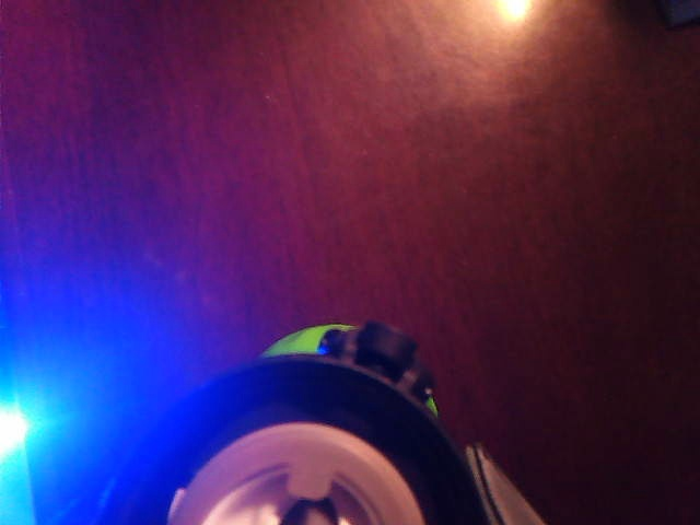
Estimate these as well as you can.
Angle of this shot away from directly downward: 4 deg
